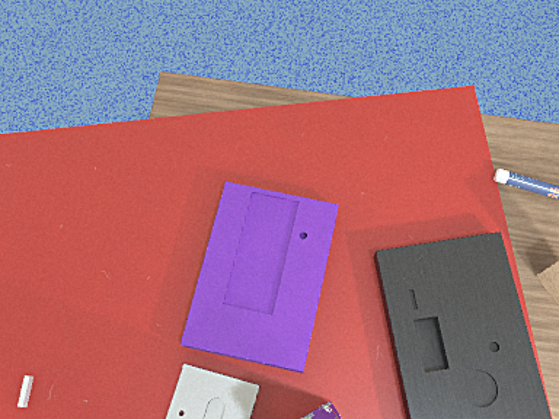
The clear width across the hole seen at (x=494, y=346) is 1.1 centimetres.
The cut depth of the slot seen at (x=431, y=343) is 1.8 centimetres.
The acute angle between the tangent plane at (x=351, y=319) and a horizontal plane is 0°.
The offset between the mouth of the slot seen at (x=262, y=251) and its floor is 0.4 centimetres.
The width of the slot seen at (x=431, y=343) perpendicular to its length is 2.5 centimetres.
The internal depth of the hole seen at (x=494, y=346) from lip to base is 0.6 centimetres.
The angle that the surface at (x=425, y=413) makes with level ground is 0°.
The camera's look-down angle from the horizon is 70°.
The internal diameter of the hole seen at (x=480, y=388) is 3.5 centimetres.
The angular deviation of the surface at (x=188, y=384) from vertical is 90°.
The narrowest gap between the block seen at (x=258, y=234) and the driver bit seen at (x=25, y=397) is 15.3 centimetres.
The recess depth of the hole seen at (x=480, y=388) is 0.5 centimetres.
